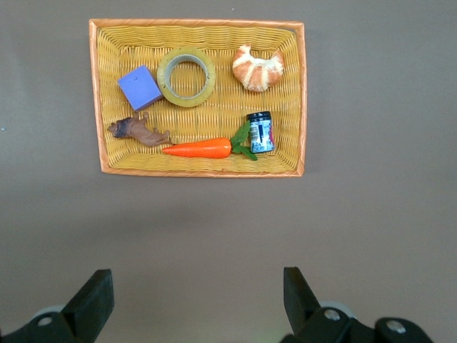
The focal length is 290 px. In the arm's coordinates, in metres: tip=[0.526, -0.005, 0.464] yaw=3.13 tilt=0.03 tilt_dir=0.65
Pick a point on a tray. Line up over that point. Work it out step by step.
Tray: at (201, 171)
Spot straight below the gripper: (216, 168)
Offset right in the picture ≈ -0.027 m
Offset up in the picture ≈ -0.005 m
Picture right, in the arm's axes = (cos(yaw), sin(yaw)) = (cos(3.13), sin(3.13)) = (-1.000, 0.012)
Picture up, in the arm's axes = (-sin(yaw), cos(yaw)) = (-0.012, -1.000)
Move = offset right × picture right + offset up × picture up = -0.027 × (-1.000, 0.012) + (-0.005) × (-0.012, -1.000) = (0.027, 0.005) m
Target = tip + move = (0.526, -0.005) + (0.027, 0.005) = (0.553, 0.000) m
Length of the move = √(0.027² + 0.005²) = 0.027 m
Lined up before moving (within 0.02 m)? 0.027 ≥ 0.02, so no
